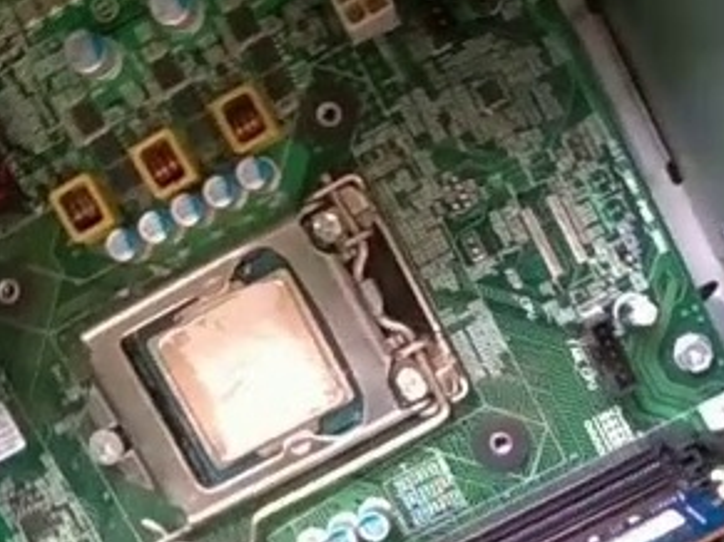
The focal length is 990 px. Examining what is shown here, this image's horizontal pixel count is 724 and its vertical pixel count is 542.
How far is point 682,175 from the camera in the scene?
20.5cm

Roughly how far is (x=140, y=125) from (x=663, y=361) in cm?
11.6

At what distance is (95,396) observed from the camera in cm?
20.3

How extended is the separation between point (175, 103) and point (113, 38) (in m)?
0.017

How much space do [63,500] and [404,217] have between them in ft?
0.306

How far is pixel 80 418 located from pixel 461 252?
8.6cm

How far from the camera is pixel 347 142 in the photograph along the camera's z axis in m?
0.202

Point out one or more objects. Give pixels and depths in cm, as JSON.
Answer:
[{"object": "motherboard", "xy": [439, 277], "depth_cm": 20.2}, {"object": "processor", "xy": [242, 361], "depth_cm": 19.9}]

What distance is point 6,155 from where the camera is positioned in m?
0.206

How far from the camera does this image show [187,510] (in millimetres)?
200

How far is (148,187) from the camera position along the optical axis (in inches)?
8.04

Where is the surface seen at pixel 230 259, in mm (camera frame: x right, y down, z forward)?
(-26, -2, 200)

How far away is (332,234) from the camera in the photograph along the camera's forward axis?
0.659 ft

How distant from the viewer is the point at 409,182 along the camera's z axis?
0.662ft

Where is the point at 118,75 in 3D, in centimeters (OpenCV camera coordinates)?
(-4.8, -3.8, 20.5)
